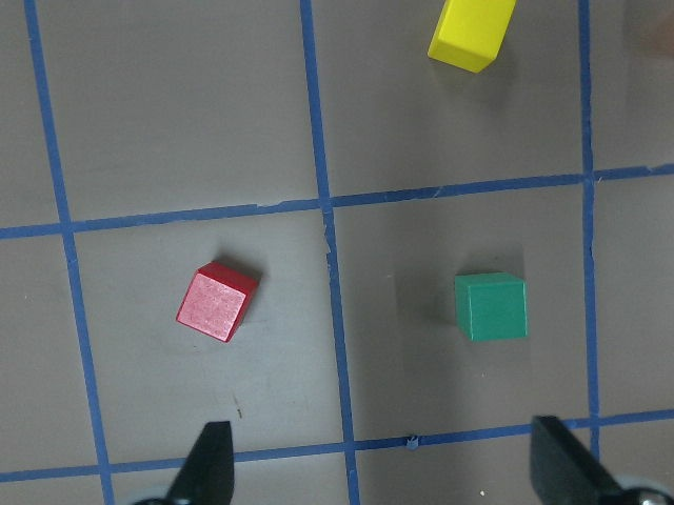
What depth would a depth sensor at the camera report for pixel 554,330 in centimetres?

46.6

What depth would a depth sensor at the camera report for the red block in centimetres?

40.8

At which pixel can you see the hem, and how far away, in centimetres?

Not in the image.

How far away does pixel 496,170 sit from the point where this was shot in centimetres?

44.7

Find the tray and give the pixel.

Tray not found.

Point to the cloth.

Not in frame.

